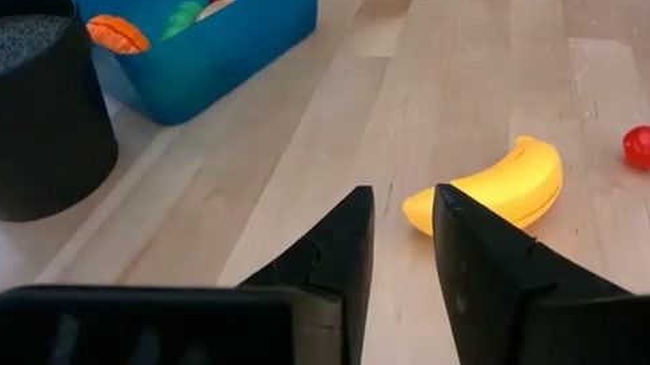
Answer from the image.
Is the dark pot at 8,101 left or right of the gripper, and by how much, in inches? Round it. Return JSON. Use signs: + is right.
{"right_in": -7}

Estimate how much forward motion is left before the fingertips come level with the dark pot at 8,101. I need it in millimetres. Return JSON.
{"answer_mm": 92}

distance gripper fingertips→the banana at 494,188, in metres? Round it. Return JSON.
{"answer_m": 0.12}

